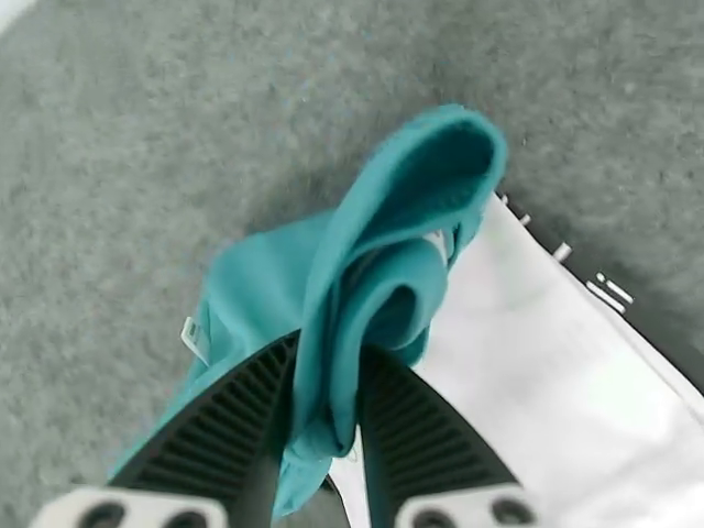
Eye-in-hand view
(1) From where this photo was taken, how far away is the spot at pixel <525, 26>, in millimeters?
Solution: Estimated at 292 mm.
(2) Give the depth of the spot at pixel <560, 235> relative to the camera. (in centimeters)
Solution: Close to 27.4 cm.
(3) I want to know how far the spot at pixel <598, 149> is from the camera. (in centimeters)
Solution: 27.9 cm or so.
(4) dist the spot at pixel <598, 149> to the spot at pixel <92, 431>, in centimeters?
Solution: Just about 33.4 cm.
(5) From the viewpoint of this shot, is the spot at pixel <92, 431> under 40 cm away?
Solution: yes
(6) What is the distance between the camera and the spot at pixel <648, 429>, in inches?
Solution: Somewhere near 7.8 in.
